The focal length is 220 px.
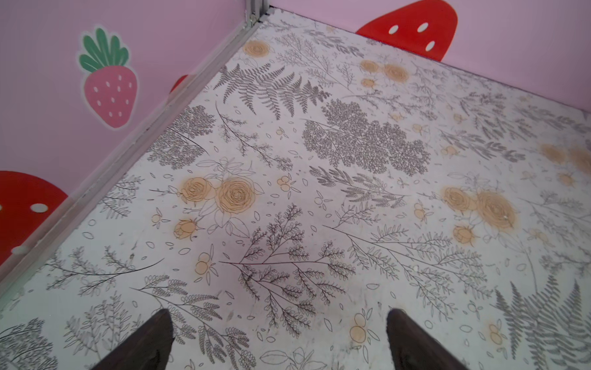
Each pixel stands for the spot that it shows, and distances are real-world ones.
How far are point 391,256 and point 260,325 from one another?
0.432ft

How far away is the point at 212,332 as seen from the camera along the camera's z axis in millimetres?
163

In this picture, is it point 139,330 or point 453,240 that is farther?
point 453,240

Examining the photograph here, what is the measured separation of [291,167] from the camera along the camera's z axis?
24.8 cm

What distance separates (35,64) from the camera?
0.174 metres

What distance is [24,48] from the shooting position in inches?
6.49

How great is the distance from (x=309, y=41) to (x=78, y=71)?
308 mm

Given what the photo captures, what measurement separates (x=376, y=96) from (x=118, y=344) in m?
0.376

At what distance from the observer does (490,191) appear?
26.6cm

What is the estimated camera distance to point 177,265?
182 millimetres

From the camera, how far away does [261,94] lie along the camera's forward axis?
11.80 inches

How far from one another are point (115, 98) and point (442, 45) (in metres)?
0.497

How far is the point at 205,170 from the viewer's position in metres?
0.232

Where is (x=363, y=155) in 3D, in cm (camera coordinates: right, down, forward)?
(7.9, -3.1, 26.8)

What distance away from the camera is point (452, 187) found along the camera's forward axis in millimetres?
262

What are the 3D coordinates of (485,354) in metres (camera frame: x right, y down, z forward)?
(0.153, 0.127, 0.183)

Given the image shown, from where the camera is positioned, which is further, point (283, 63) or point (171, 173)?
point (283, 63)

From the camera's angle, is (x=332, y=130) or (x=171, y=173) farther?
(x=332, y=130)

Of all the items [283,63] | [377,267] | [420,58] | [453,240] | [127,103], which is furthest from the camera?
[420,58]

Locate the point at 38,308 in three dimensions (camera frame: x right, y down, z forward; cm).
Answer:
(-19.9, 8.8, 15.3)

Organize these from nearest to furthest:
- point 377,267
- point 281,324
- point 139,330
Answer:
1. point 139,330
2. point 281,324
3. point 377,267

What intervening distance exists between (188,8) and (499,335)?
0.478 m

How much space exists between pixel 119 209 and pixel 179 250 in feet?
0.238
